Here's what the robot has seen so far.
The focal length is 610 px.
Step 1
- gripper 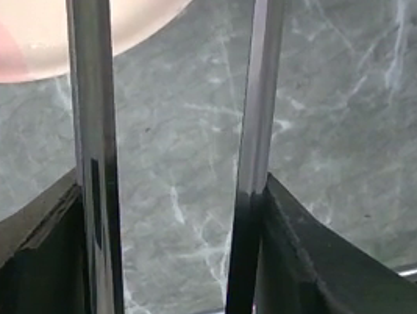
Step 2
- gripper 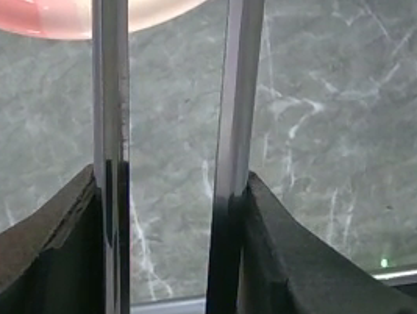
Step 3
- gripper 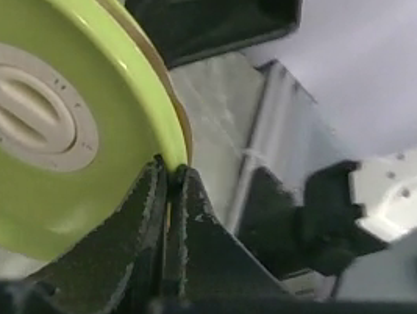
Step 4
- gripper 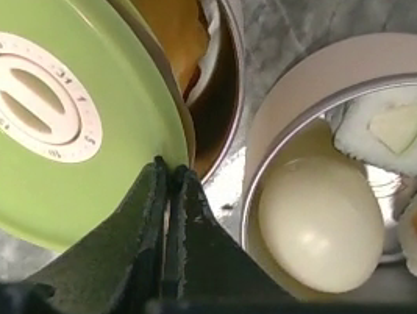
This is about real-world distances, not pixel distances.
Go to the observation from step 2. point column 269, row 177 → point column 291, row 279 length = 225 mm
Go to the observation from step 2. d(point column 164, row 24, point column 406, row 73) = 103 mm
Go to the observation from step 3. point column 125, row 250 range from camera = 93 mm
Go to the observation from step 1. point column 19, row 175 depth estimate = 293 mm
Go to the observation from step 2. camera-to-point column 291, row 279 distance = 83 mm
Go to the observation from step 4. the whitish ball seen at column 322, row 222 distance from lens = 236 mm
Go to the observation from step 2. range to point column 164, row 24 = 255 mm
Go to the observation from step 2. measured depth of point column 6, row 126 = 312 mm
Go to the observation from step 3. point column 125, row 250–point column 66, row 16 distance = 53 mm
